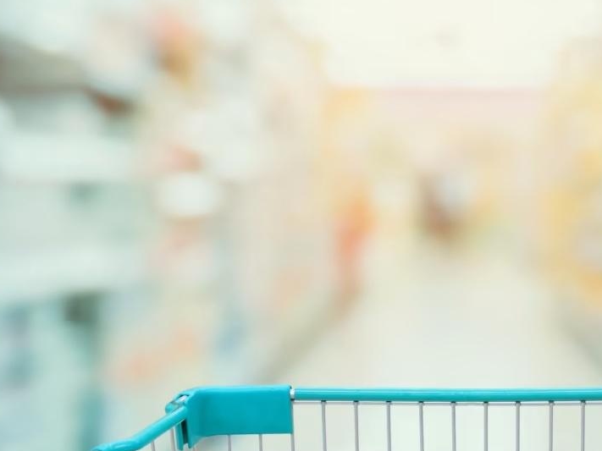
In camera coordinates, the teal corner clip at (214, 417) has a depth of 66.5 cm.
